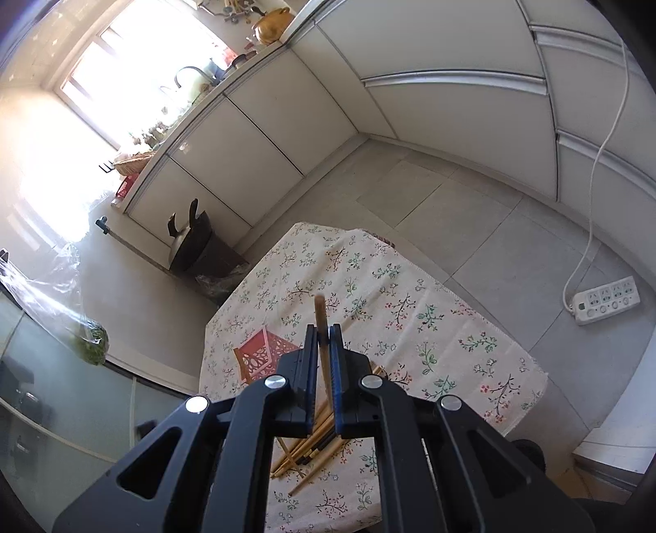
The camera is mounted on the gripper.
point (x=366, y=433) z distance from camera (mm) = 66
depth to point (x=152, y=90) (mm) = 1096
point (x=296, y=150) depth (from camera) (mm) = 1221
